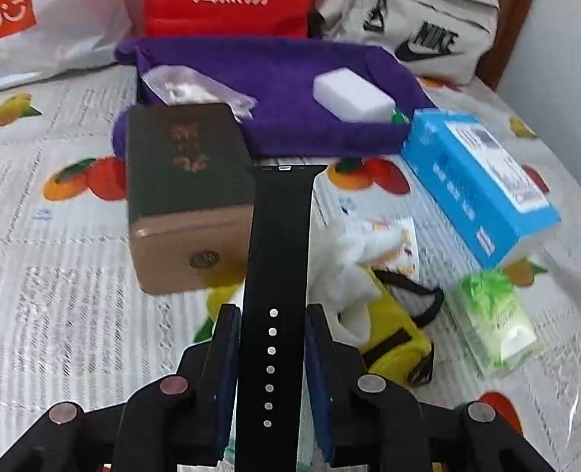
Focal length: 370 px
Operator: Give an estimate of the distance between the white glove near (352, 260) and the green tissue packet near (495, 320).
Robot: 12.0 centimeters or so.
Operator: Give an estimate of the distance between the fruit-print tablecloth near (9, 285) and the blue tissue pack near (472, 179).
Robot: 35.9 centimeters or so.
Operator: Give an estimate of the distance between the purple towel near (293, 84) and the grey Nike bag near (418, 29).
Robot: 23.4 centimeters or so.
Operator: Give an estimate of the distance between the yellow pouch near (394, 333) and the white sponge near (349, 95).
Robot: 25.0 centimeters or so.
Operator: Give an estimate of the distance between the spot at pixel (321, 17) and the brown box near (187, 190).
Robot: 41.2 centimeters or so.
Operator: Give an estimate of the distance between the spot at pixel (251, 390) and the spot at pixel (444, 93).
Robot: 56.3 centimeters or so.
